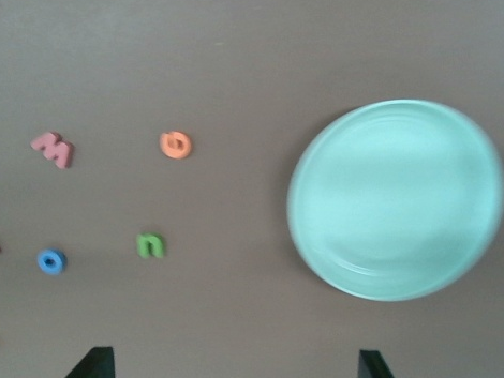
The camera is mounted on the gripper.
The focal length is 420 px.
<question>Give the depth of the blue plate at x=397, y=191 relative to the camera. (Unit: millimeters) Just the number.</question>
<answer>404</answer>
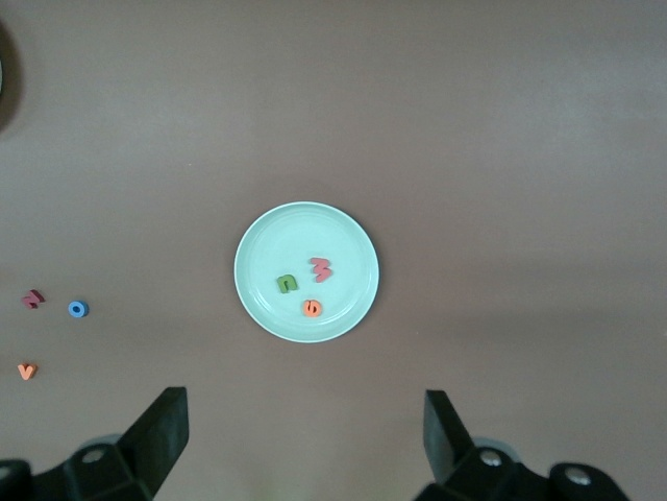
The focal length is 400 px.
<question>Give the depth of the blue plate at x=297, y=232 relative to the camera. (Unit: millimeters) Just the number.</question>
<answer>558</answer>
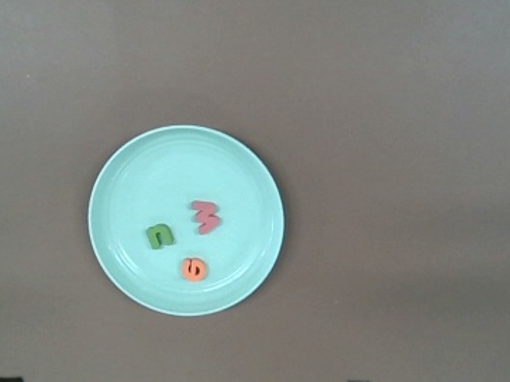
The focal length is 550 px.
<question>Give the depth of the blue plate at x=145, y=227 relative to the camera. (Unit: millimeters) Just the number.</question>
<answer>572</answer>
